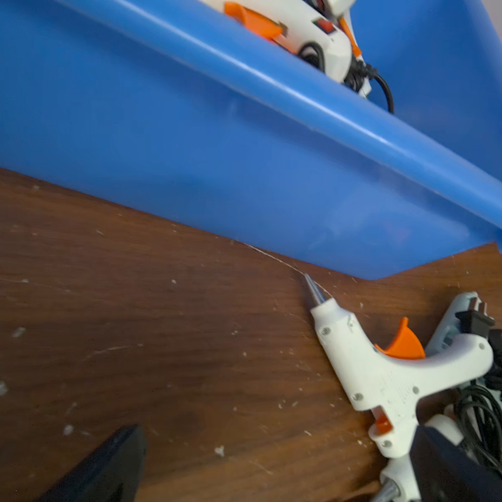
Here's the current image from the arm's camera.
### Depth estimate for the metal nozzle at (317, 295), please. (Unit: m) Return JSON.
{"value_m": 0.199}

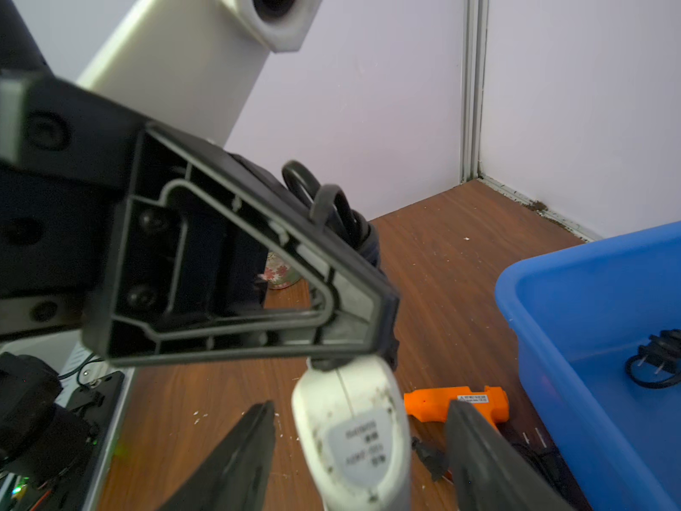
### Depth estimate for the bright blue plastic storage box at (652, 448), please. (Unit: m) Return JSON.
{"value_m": 0.239}

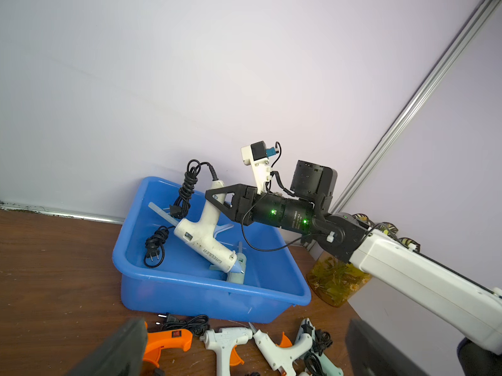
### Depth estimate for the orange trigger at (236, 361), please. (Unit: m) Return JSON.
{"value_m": 0.390}

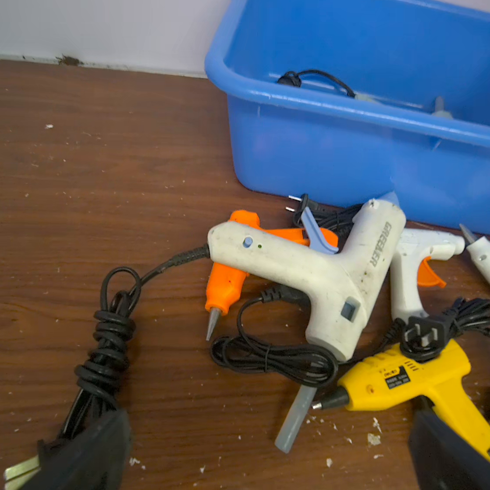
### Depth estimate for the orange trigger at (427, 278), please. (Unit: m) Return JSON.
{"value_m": 0.290}

